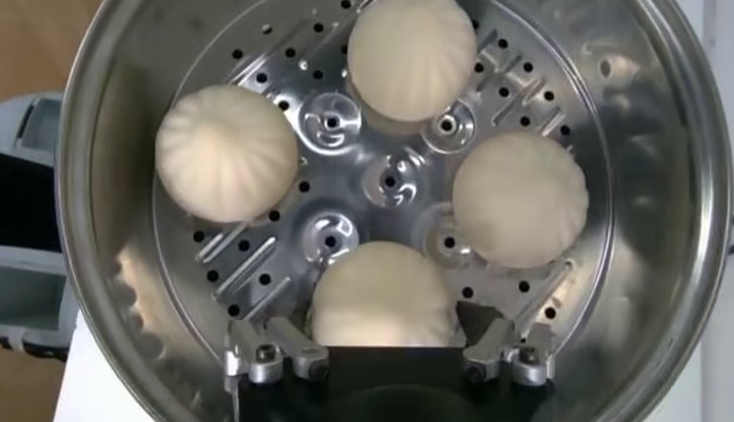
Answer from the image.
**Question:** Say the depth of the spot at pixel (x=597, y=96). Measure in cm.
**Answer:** 23.1 cm

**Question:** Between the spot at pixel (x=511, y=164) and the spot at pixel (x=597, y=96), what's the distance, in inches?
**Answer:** 3.0 in

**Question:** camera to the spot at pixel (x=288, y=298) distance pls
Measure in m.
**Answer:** 0.234 m

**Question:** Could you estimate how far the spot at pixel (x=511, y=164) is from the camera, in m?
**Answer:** 0.208 m

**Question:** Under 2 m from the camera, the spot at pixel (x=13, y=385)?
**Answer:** Yes

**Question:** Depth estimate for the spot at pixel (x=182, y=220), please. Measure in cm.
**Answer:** 23.6 cm

